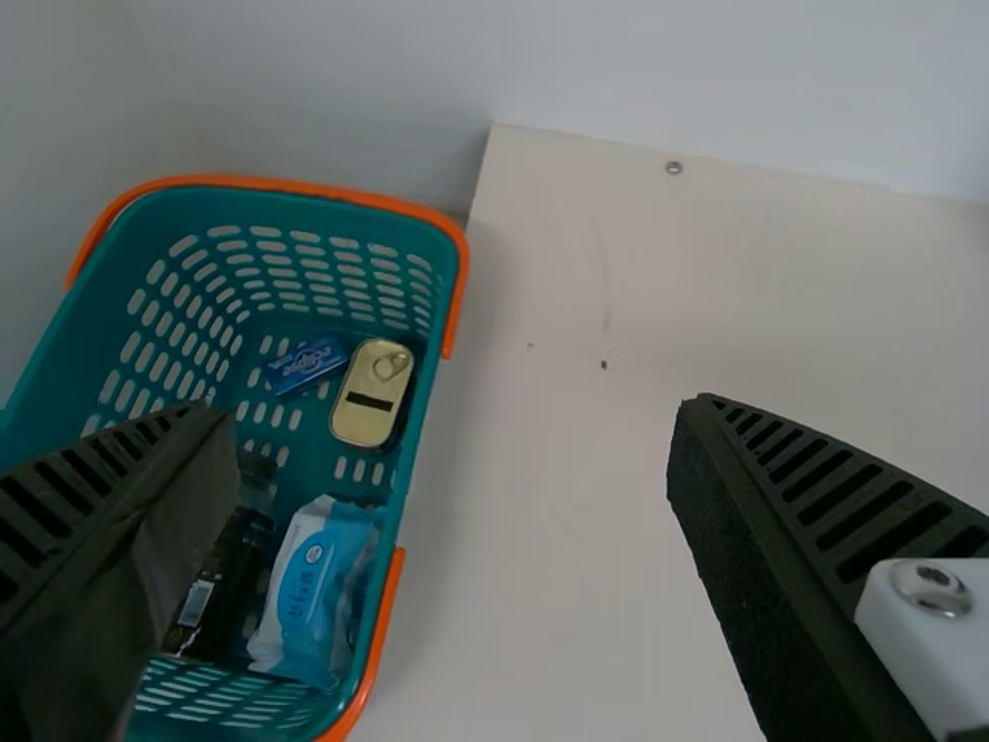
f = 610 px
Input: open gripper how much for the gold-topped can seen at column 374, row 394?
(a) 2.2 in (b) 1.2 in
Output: (a) 2.2 in
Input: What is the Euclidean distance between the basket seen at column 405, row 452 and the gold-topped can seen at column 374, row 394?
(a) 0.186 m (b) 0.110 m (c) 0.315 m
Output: (a) 0.186 m
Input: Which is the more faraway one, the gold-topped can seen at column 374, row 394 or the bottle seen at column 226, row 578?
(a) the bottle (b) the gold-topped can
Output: (b) the gold-topped can
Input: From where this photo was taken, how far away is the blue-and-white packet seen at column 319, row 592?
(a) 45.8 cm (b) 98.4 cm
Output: (a) 45.8 cm
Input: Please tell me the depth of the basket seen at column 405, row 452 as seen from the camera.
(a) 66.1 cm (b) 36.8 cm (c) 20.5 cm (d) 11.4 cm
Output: (b) 36.8 cm
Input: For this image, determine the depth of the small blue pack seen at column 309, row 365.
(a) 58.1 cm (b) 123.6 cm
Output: (a) 58.1 cm
